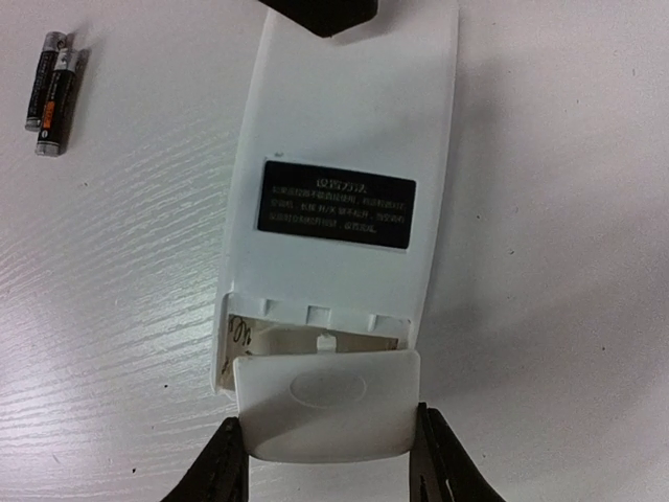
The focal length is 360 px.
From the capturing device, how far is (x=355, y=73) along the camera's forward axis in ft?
0.277

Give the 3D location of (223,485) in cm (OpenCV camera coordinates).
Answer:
(-2.4, 5.3, 6.7)

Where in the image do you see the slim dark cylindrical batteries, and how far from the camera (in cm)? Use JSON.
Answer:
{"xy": [52, 92], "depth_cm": 9.8}

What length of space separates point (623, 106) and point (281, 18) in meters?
0.126

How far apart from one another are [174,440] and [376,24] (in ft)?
0.498

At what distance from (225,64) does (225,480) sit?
120mm

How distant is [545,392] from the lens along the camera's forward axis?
0.104 metres

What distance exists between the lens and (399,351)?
88 millimetres

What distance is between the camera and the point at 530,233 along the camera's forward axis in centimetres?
10.2

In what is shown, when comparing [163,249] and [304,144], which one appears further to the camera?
[163,249]

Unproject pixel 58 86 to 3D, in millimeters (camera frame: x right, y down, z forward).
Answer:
(-101, -62, 99)

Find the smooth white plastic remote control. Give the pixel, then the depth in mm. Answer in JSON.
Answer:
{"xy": [340, 136], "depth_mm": 85}

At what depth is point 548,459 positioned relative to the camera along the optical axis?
0.105 meters

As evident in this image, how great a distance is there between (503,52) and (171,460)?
19.0 cm

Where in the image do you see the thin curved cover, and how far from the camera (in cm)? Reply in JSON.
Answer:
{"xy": [326, 403], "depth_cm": 8.8}

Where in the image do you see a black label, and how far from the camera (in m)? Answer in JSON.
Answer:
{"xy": [338, 203], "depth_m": 0.086}

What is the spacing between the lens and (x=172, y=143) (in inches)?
4.17

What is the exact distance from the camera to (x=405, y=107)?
8.4cm

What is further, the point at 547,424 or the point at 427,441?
the point at 547,424

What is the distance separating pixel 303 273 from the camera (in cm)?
8.8
